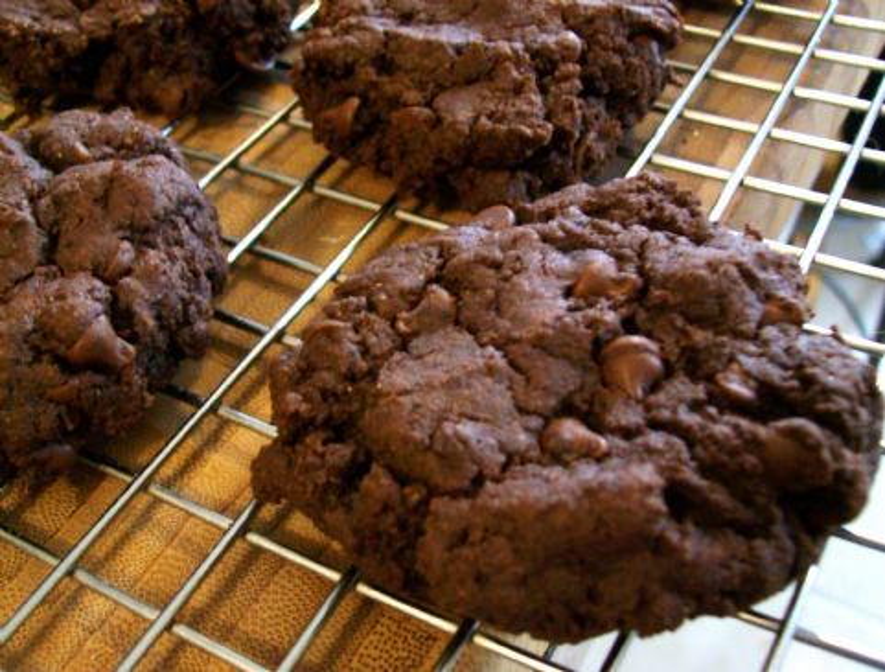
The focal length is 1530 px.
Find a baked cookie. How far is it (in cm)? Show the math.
Pixel: (574, 418)
Edge pixels: (276, 418), (878, 418)
Size in the image = 878 - 276 = 602 px
Real size ≈ 8.4 cm
Depth = focal length * real size / size in the image = 1530 * 8.4 / 602 = 21.3 cm
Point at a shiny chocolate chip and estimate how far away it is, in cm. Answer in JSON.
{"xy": [100, 347], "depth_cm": 23.6}
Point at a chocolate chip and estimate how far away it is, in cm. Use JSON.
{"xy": [573, 440], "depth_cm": 20.6}
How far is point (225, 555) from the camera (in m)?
0.23
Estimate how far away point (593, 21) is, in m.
0.27
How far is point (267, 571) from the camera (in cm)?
23.3
